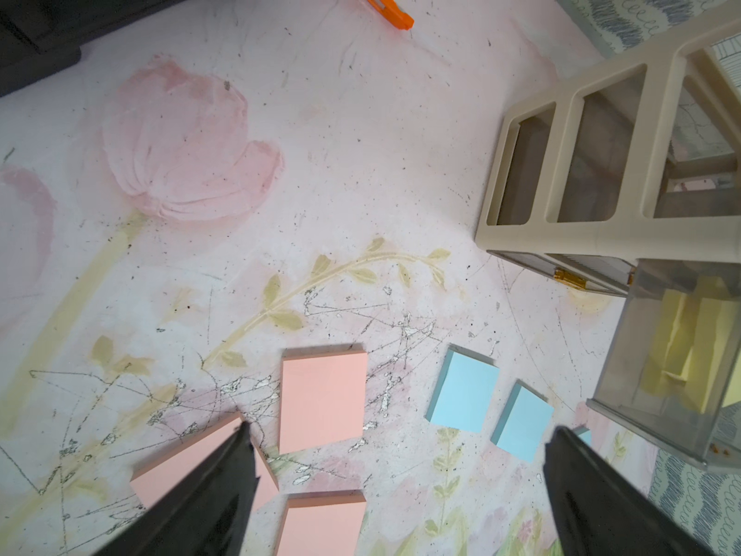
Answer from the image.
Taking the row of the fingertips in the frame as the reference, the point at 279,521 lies below it.
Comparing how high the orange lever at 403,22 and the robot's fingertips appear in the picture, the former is higher.
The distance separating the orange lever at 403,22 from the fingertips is 12.6 inches.
